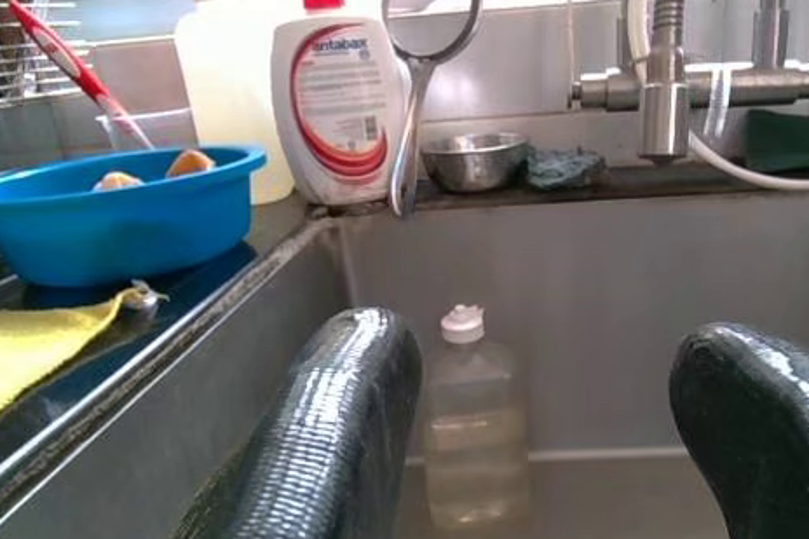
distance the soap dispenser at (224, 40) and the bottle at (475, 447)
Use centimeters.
~34.4 cm
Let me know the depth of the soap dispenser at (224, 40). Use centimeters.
Roughly 50.1 cm from the viewpoint.
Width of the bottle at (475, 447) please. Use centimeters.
I'd say 7.2 cm.
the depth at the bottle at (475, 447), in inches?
It's roughly 20.0 in from the lens.
